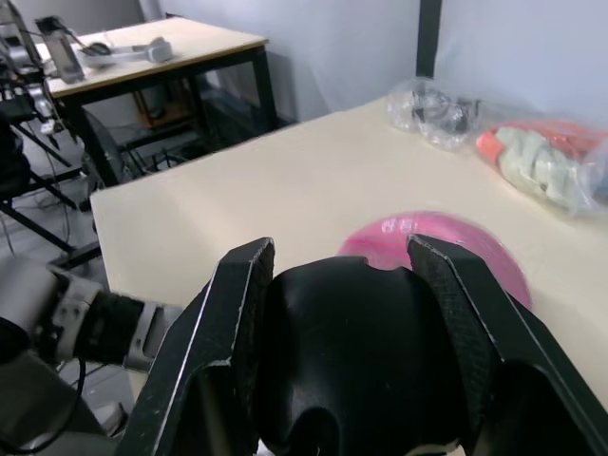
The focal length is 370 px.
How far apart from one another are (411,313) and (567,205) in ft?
1.875

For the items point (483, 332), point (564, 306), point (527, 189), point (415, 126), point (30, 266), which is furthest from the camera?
point (415, 126)

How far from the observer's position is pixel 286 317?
3.02 inches

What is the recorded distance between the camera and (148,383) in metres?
0.057

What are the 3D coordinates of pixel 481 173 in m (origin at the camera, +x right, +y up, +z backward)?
(0.309, 0.091, -0.651)

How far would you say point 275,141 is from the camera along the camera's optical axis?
857 millimetres

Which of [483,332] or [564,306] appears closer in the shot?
[483,332]

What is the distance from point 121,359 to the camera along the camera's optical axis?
0.312 meters

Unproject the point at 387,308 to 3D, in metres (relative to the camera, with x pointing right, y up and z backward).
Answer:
(0.017, -0.017, -0.076)

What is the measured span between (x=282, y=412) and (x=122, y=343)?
29.3 cm

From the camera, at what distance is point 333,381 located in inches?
2.55

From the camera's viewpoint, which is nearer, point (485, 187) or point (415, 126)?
point (485, 187)

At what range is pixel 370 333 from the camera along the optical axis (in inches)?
2.80

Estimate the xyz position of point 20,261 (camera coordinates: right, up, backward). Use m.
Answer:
(-0.231, -0.030, -0.296)

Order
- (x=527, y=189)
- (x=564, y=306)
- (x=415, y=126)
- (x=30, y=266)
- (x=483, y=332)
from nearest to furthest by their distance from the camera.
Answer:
(x=483, y=332) < (x=30, y=266) < (x=564, y=306) < (x=527, y=189) < (x=415, y=126)

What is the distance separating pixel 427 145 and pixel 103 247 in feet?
2.083

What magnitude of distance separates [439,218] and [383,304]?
0.817 ft

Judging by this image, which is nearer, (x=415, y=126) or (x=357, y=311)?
(x=357, y=311)

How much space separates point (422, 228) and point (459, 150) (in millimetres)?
481

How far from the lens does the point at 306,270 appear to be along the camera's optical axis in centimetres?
8.8

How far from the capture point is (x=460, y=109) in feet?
2.357

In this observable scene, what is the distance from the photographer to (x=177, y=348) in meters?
0.061

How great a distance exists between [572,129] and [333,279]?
0.726m
